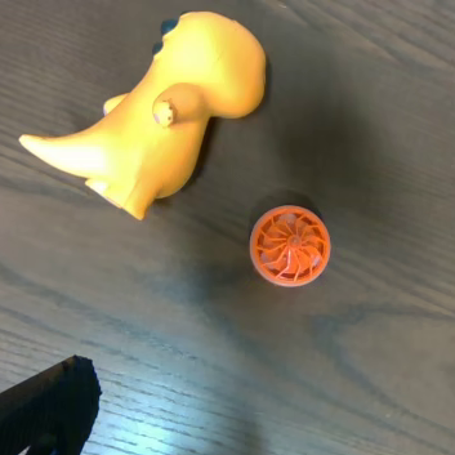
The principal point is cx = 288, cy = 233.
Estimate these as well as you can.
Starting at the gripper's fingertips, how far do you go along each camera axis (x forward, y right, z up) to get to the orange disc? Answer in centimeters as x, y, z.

(16.4, 0.1, 2.6)

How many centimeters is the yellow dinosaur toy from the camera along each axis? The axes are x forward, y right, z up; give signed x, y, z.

(22.4, -8.4, 4.2)

